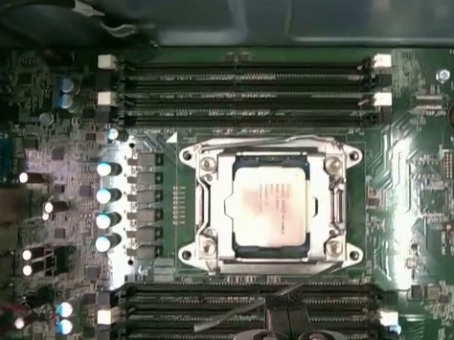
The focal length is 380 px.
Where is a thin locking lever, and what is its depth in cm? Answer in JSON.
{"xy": [246, 306], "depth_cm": 21.0}
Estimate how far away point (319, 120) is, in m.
0.21
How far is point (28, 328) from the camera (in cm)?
21.2
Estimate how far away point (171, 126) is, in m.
0.22
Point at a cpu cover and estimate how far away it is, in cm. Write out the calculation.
Location: (210, 207)
Endpoints: (195, 205), (346, 205)
Size in the image = 346 - 195 = 151 px
Actual size: about 8.3 cm
Distance from the camera = focal length * actual size / size in the image = 380 * 8.3 / 151 = 20.9 cm
